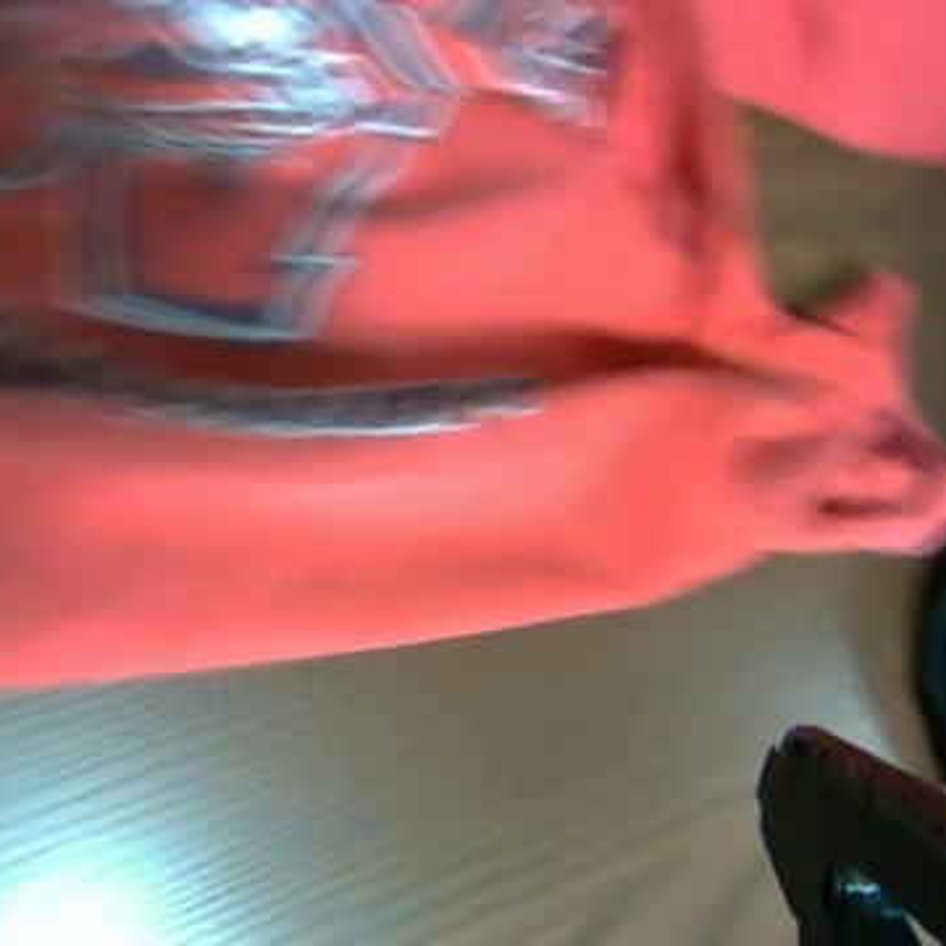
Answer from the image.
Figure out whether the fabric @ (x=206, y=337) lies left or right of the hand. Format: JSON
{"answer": "left"}

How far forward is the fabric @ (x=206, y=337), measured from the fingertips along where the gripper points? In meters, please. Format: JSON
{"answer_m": 0.144}

